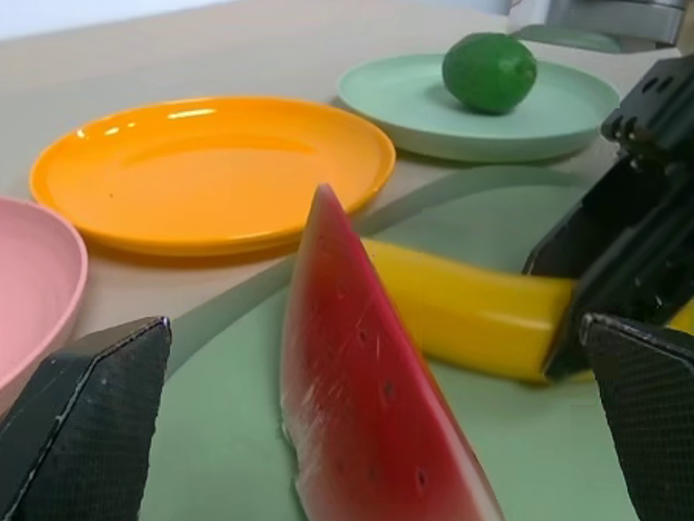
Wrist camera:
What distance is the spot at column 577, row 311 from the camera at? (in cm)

19.0 cm

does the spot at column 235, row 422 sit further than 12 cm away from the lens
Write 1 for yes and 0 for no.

1

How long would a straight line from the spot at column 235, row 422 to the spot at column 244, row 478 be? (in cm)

2.2 cm

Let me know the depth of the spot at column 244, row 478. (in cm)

17.5 cm

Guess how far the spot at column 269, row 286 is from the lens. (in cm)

25.9 cm

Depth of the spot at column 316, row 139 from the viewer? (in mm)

389 mm

